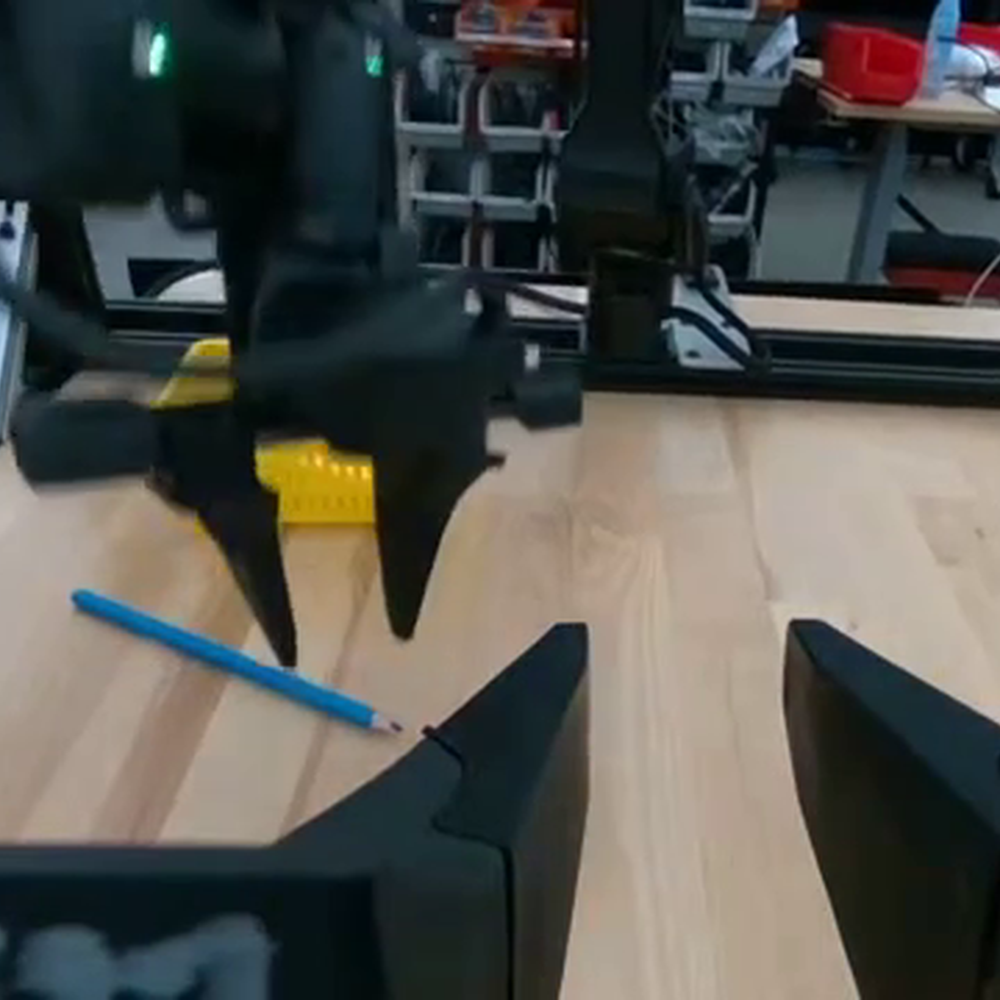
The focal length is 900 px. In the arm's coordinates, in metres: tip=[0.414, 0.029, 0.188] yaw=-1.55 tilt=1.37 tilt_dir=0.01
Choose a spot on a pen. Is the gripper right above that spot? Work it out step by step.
Pen: pixel (234, 659)
Spot straight below the gripper: below the picture
Offset right in the picture ~ -0.156 m
Offset up in the picture ~ 0.194 m
Picture right, in the arm's axes = (cos(yaw), sin(yaw)) = (cos(-1.55), sin(-1.55)) = (0.021, -1.000)
Picture up, in the arm's axes = (-sin(yaw), cos(yaw)) = (1.000, 0.021)
Move = offset right * picture right + offset up * picture up = -0.156 * (0.021, -1.000) + 0.194 * (1.000, 0.021) = (0.191, 0.160) m
Goal = tip + move = (0.414, 0.029) + (0.191, 0.160) = (0.605, 0.189) m
Length of the move = sqrt(0.191**2 + 0.160**2) = 0.249 m
Lined up (within 0.02 m)? 0.249 >= 0.02, so no
